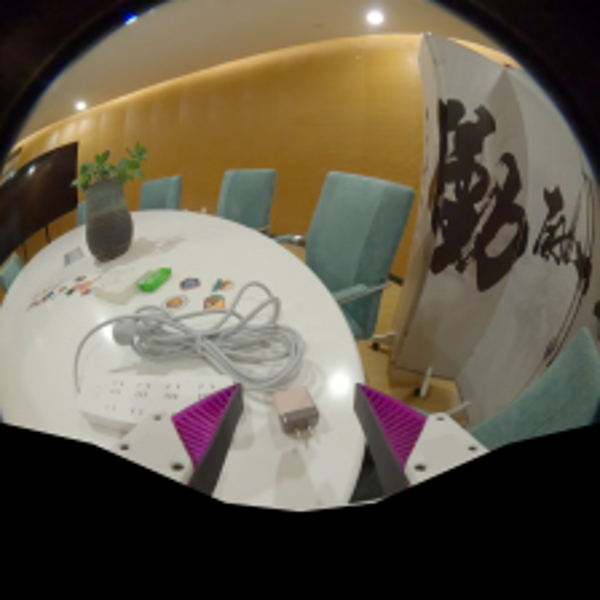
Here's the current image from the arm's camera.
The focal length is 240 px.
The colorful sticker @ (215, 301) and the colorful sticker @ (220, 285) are 63 millimeters apart.
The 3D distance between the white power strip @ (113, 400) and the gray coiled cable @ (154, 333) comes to 115 millimeters.
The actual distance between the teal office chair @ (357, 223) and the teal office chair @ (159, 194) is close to 1694 millimeters.
